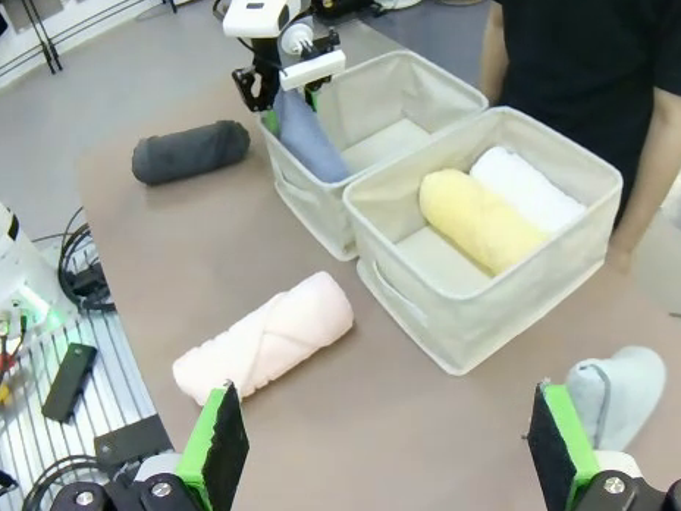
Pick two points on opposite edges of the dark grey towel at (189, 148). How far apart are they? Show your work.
Actual size ≈ 7.9 cm
Edges: (185, 130), (195, 175)
Apparent size = sqrt((195 - 185)^2 + (175 - 130)^2) = 46 px
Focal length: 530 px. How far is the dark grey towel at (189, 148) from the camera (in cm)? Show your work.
Depth = focal length * actual size / apparent size = 530 * 7.9 / 46 = 91.0 cm
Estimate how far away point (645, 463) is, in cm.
50.8
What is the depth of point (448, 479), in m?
0.530
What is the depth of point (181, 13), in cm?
355.6
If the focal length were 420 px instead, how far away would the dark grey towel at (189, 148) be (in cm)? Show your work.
Depth = focal length * actual size / apparent size = 420 * 7.9 / 46 = 72.1 cm
